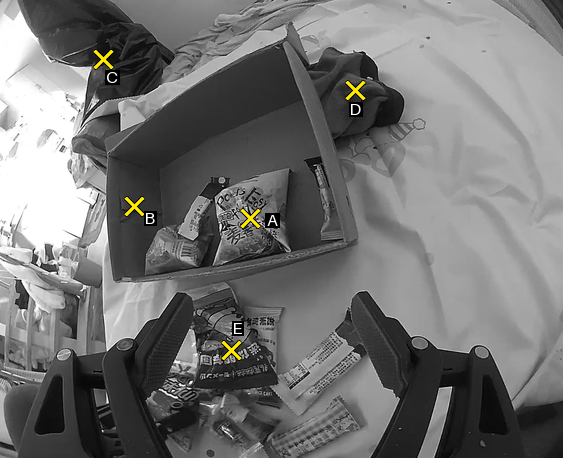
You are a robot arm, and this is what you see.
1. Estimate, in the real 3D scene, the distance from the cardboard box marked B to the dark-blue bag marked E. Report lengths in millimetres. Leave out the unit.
243
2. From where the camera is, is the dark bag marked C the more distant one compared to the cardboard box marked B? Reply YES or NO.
YES.
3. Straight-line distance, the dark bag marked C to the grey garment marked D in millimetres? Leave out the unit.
1047
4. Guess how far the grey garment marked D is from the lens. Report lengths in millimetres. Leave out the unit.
233
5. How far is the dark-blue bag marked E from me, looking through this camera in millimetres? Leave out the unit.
187
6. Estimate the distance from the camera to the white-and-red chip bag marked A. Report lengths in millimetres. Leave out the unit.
217
